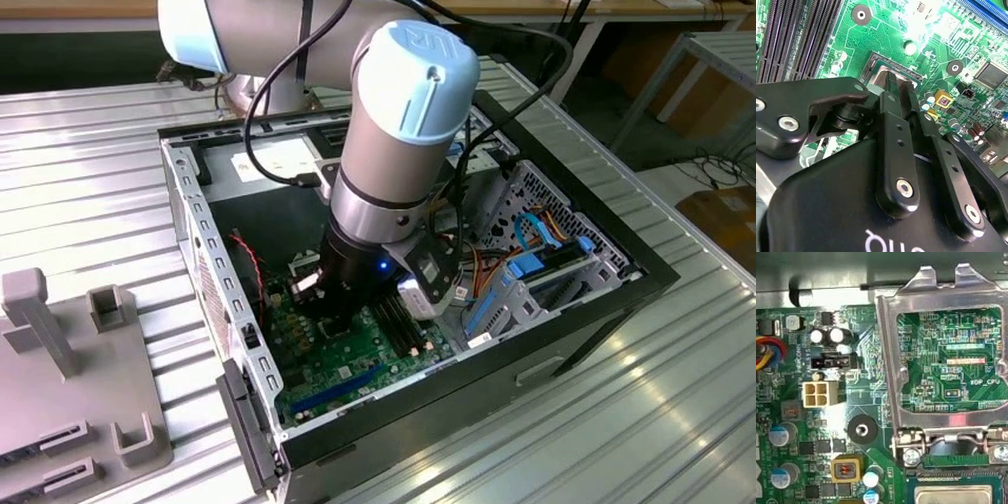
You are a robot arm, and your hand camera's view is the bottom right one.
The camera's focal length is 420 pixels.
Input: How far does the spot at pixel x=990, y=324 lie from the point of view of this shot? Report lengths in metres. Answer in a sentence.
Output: The z-distance from the camera to the spot at pixel x=990, y=324 is 0.161 m.
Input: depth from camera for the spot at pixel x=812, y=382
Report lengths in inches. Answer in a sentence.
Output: Seen from the camera, the spot at pixel x=812, y=382 lies at a depth of 6.3 in.
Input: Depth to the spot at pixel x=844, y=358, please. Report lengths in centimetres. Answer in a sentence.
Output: The range from the camera to the spot at pixel x=844, y=358 is 16.4 cm.
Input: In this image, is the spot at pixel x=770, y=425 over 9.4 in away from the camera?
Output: No
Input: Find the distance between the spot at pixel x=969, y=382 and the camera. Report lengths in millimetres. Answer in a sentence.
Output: The z-distance from the camera to the spot at pixel x=969, y=382 is 162 mm.
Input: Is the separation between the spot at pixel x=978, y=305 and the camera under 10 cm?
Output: No
